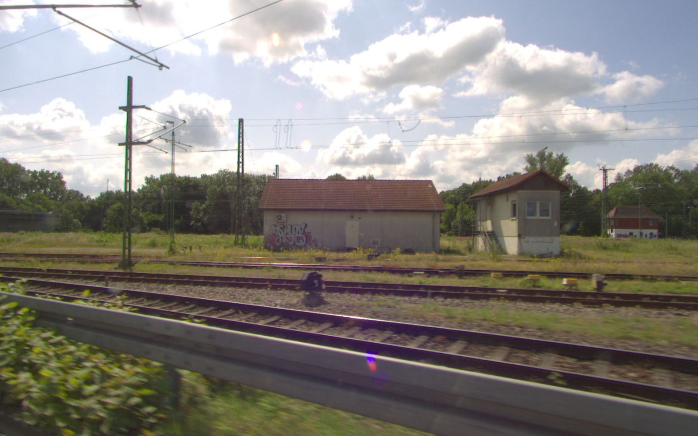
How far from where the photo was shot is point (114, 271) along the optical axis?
16.6 m

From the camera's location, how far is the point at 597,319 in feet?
28.9

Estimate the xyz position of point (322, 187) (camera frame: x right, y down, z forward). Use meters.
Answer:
(-2.52, -2.72, 40.23)

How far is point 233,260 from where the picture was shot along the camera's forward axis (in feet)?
81.4

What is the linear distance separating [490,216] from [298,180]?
17.8 metres

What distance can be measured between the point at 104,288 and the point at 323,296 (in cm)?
621

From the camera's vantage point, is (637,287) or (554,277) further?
(554,277)

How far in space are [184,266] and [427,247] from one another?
2256 cm

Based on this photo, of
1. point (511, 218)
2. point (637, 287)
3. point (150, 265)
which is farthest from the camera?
point (511, 218)

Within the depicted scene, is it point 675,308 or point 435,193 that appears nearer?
point 675,308

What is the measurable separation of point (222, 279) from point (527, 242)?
24.6 metres

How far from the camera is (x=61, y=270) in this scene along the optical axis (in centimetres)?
1738

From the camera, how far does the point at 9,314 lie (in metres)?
4.16

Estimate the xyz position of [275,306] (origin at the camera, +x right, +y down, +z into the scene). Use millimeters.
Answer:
(-1729, 1989, 10041)

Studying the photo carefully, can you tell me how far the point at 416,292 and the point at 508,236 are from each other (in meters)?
24.6

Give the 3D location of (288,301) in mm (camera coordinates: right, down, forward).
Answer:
(-1563, 2066, 11081)

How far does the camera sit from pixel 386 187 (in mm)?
40745

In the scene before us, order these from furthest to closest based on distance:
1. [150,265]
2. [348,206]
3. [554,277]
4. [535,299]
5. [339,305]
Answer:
[348,206]
[150,265]
[554,277]
[535,299]
[339,305]

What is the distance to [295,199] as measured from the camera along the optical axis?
37.9m

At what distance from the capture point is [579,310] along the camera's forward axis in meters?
10.3

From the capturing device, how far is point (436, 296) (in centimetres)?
1172

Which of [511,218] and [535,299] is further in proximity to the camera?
[511,218]

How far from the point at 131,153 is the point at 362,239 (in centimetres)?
2121
